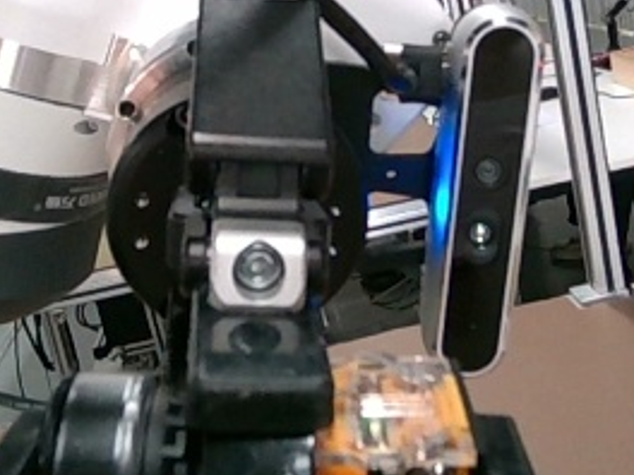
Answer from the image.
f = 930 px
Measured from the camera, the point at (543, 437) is 986 mm away.
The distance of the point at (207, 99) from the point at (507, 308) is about 143 mm.
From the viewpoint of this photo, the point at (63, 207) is 345 mm away.
